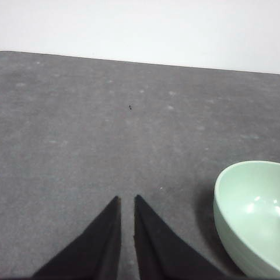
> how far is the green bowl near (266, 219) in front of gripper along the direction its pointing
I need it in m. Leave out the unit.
0.131
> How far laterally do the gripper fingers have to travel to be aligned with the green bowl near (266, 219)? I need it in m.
right 0.147
